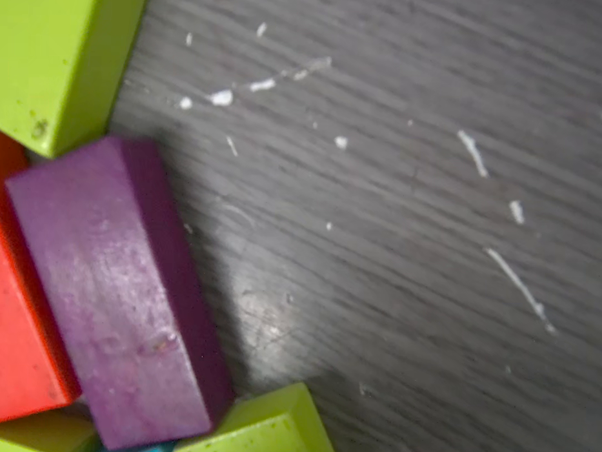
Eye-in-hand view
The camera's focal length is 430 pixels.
Question: distance from the purple block near (122, 292) to point (61, 366)? Answer in a sentence.
Answer: A straight line from the purple block near (122, 292) to point (61, 366) would be 0.026 metres long.

Question: What depth would a depth sensor at the camera report for the purple block near (122, 292)? Answer in a sentence.
Answer: The range from the camera to the purple block near (122, 292) is 0.089 metres.

Question: Camera distance of point (149, 270)? Tell me briefly.
Answer: The camera depth at point (149, 270) is 0.087 metres.

Question: is point (498, 26) further away than 0.2 metres from cam
Answer: no

Question: Estimate the camera's range to point (61, 366). Tell me briefly.
Answer: The image puts point (61, 366) at a depth of 0.097 metres.

Question: What distance separates point (288, 174) from the camera? Tell me briefly.
Answer: Along the camera's viewing axis, point (288, 174) is 0.092 metres out.

